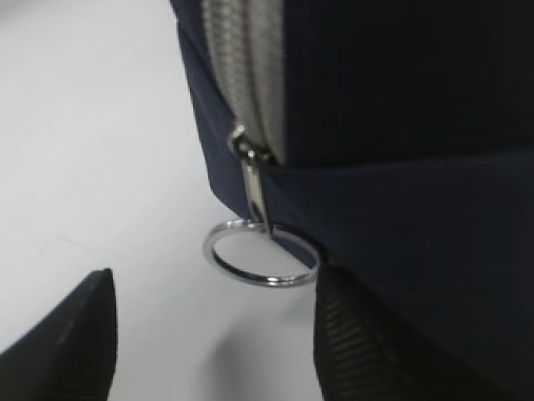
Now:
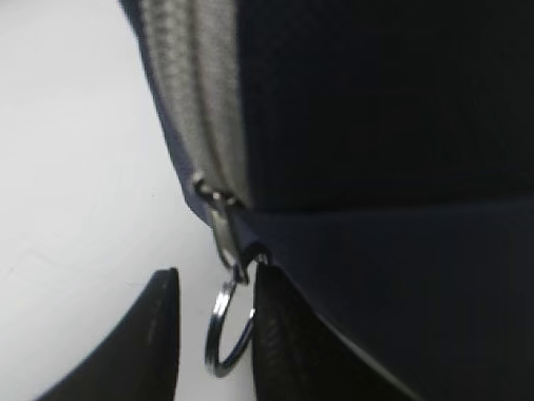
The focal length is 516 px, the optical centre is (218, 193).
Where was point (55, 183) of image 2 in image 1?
[83, 177]
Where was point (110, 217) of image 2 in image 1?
[135, 208]
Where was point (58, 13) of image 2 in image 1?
[84, 21]
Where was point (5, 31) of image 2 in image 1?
[34, 38]
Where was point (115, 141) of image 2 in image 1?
[140, 139]
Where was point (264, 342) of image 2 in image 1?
on the gripper
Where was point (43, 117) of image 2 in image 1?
[71, 117]
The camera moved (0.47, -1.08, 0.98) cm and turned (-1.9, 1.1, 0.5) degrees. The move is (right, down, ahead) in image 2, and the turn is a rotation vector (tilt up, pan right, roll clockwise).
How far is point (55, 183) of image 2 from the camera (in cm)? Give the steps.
Same point in image 1: (83, 177)
Lens distortion: small
With the camera's turn undone = (83, 177) rotated by (1.9, -1.1, -0.5) degrees = (72, 161)
Parallax in y = 161 - 183 = -22 px
Pixels from centre = 161 - 193 = -32 px
Depth = (focal length · move down - pixels from centre · move ahead) / parallax = (516 · (-1.08) - (-32) · 0.98) / (-22) = (-557.28 - (-31.36)) / (-22) = -525.92 / (-22) = 23.9 cm
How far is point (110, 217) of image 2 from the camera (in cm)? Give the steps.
Same point in image 1: (135, 208)
Lens distortion: small
With the camera's turn undone = (135, 208) rotated by (1.9, -1.1, -0.5) degrees = (125, 192)
Parallax in y = 192 - 217 = -25 px
Pixels from centre = 192 - 193 = -1 px
Depth = (focal length · move down - pixels from centre · move ahead) / parallax = (516 · (-1.08) - (-1) · 0.98) / (-25) = (-557.28 - (-0.98)) / (-25) = -556.3 / (-25) = 22.3 cm
